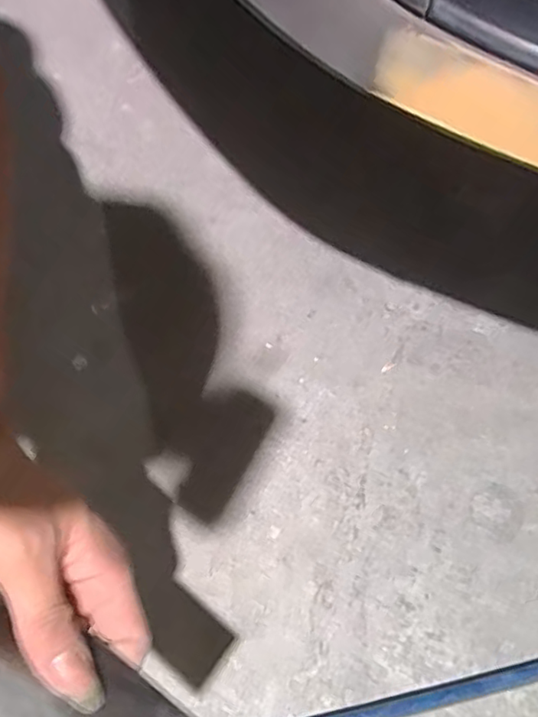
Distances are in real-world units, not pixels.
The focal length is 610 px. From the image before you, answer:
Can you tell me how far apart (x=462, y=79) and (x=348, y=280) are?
0.253 metres

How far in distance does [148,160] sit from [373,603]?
421 mm

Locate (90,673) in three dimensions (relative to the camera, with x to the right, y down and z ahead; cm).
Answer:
(-7.0, 12.3, 21.8)

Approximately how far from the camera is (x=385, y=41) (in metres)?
0.298

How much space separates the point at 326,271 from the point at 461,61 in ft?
0.851

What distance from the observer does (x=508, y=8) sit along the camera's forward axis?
0.280 metres

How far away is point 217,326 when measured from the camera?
0.514 meters

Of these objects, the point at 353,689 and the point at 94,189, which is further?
the point at 94,189

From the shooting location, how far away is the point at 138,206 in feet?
1.804

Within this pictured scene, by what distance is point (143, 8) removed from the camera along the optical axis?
737 millimetres

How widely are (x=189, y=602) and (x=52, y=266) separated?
0.968 ft

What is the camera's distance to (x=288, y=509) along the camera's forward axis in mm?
455

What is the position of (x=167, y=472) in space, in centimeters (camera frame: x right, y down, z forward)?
(-7.9, 8.8, 45.9)

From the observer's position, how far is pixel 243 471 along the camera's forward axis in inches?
18.37

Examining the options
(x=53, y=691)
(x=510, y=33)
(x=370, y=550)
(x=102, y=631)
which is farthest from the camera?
(x=370, y=550)

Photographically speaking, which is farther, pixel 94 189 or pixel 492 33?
pixel 94 189

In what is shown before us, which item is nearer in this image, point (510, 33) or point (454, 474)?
point (510, 33)

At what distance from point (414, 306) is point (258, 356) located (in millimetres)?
139

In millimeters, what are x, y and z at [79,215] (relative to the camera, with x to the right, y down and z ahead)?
(-164, -120, 534)

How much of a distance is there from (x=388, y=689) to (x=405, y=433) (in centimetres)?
19.3

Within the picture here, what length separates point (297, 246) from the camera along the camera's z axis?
0.551 m

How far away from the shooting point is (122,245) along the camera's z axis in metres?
0.531

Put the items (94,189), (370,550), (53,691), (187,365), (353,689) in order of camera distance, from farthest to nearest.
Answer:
(94,189) → (187,365) → (370,550) → (353,689) → (53,691)
